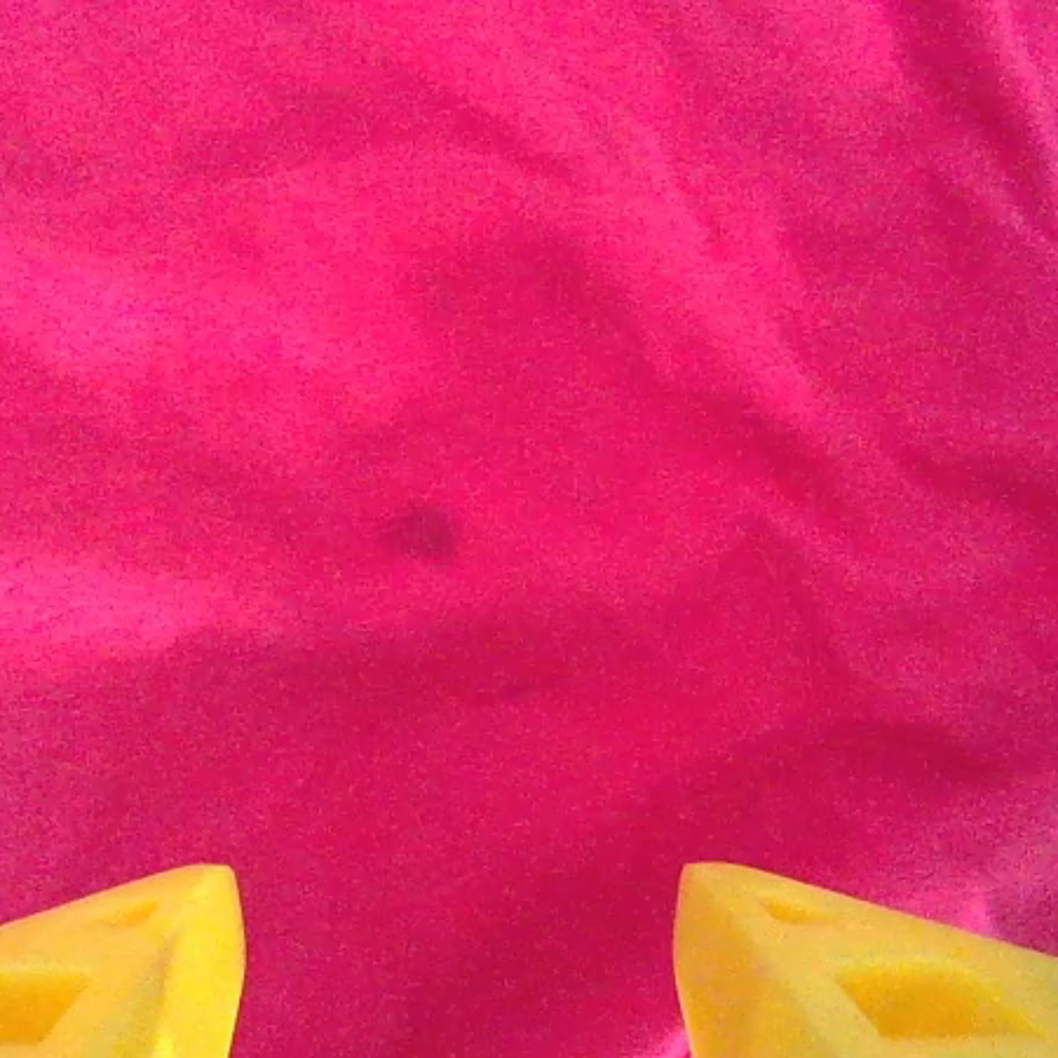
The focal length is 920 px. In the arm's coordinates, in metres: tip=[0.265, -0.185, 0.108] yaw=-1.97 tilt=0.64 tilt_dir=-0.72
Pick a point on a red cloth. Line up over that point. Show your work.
Red cloth: pixel (456, 470)
Spot straight below the gripper: (353, 814)
Error right in the picture ≈ 0.020 m
Error up in the picture ≈ 0.068 m
Picture right, in the arm's axes = (cos(yaw), sin(yaw)) = (cos(-1.97), sin(-1.97)) = (-0.389, -0.921)
Picture up, in the arm's axes = (-sin(yaw), cos(yaw)) = (0.921, -0.389)
Move = error right · picture right + error up · picture up = 0.020 · (-0.389, -0.921) + 0.068 · (0.921, -0.389) = (0.055, -0.045) m
Target = tip + move = (0.265, -0.185) + (0.055, -0.045) = (0.320, -0.230) m
Distance to move = √(0.055² + (-0.045)²) = 0.071 m
Lined up before the move (within 0.02 m)? 0.071 ≥ 0.02, so no
